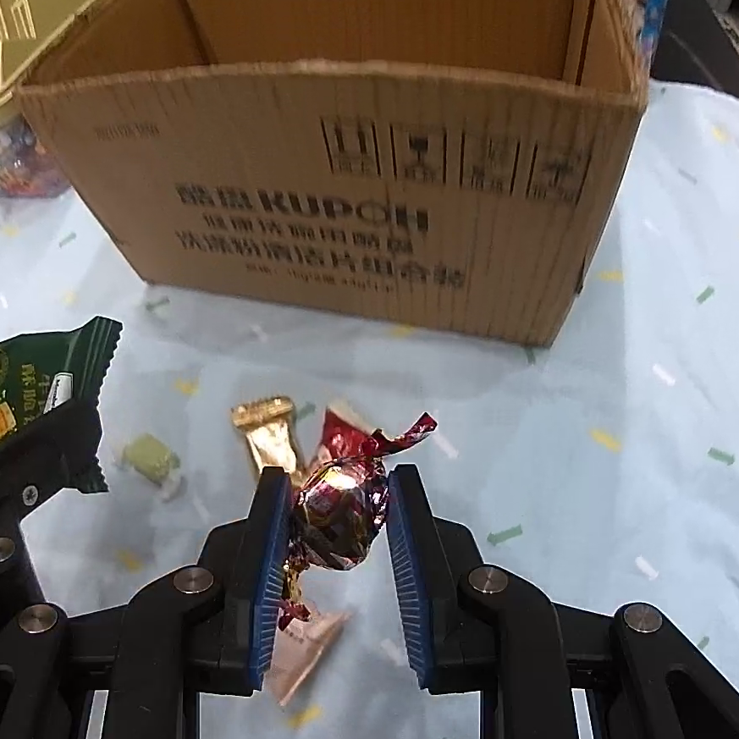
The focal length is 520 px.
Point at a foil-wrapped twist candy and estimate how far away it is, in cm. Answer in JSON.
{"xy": [341, 504], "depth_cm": 10.8}
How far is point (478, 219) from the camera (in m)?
0.170
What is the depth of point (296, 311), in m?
0.274
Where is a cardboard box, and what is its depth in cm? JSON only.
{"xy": [394, 123], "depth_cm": 14.2}
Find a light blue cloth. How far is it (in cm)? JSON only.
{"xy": [685, 454], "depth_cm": 20.6}
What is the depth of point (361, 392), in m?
0.249
